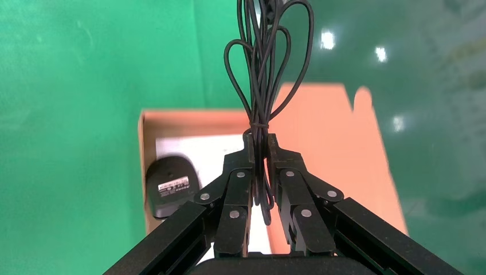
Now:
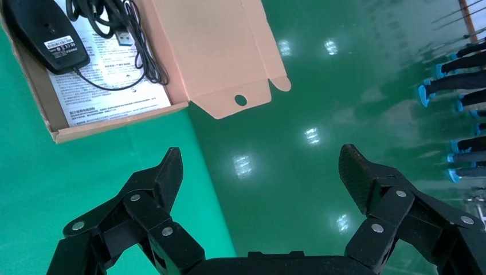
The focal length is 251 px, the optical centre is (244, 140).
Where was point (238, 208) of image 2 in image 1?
out of view
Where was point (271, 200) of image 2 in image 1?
out of view
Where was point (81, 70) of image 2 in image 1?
hidden
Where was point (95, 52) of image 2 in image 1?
hidden
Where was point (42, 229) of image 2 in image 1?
out of view
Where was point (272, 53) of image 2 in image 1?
hidden
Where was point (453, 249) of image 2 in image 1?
on the gripper
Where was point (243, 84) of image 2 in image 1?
out of view
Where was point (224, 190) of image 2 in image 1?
out of view
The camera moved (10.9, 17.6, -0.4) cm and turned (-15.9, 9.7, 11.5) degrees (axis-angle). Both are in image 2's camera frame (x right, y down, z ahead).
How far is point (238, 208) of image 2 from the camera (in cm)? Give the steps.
Match in image 1: out of view, so can't triangulate
Depth by eye ≈ 48.1 cm
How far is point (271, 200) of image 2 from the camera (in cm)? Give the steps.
Match in image 1: out of view, so can't triangulate
Depth by eye ≈ 54.0 cm
